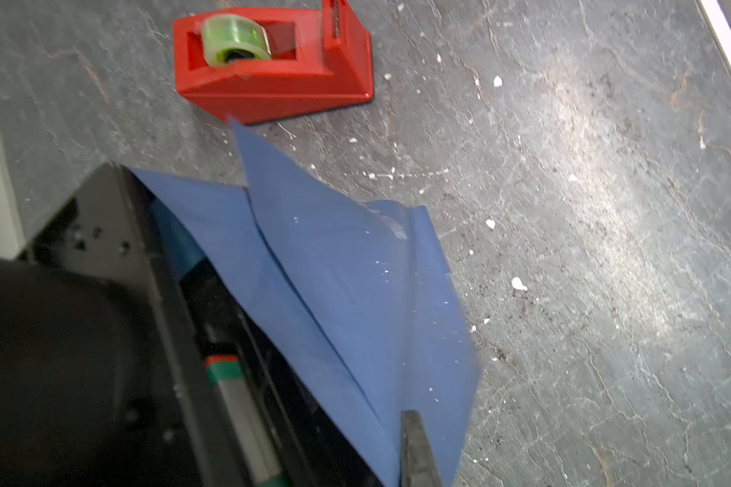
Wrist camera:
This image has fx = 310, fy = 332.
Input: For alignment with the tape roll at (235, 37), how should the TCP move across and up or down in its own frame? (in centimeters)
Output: 12.2 cm to the left and 12.1 cm up in the gripper's frame.
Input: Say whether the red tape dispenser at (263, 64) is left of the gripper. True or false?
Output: True
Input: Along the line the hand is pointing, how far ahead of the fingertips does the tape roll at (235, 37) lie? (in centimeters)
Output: About 21.5 cm.
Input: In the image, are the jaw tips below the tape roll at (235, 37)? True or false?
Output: True.
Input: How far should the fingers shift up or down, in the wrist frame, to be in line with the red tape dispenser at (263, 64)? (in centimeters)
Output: The red tape dispenser at (263, 64) is 10.5 cm up.
